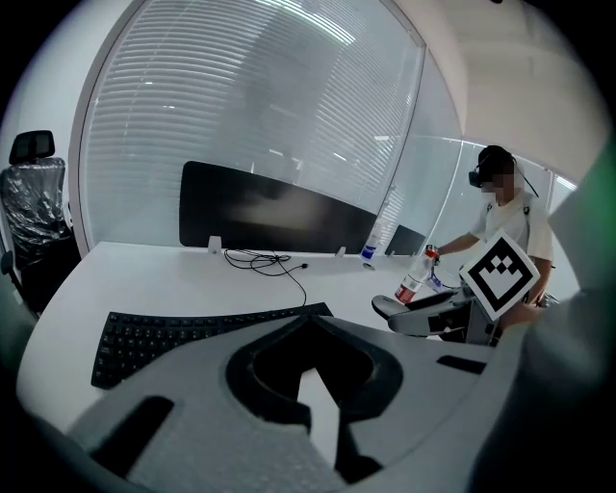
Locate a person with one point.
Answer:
(500, 206)

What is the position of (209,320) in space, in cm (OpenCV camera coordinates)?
(-16.4, 12.4, 20.0)

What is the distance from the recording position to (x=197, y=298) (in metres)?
0.247

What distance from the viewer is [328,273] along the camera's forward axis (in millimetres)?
523

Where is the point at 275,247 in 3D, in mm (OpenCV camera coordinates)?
(-112, 6, 505)

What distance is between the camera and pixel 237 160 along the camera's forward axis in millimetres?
352

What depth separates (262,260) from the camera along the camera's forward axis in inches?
17.43

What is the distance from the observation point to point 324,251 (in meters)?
0.638

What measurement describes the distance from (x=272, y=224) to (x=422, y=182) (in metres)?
1.087

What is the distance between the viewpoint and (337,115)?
407 mm

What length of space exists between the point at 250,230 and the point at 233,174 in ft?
0.560

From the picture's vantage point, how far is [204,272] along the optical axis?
1.043 feet

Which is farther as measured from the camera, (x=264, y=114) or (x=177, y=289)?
(x=264, y=114)

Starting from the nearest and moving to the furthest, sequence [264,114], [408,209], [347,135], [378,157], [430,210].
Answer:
1. [264,114]
2. [347,135]
3. [378,157]
4. [408,209]
5. [430,210]

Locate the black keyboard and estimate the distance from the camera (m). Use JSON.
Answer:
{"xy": [184, 333], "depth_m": 0.161}

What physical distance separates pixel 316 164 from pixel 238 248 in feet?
1.278

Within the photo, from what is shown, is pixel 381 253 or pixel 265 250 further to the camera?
pixel 381 253

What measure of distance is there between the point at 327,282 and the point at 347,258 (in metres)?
0.295

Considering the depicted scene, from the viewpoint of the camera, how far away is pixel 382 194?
0.696 meters
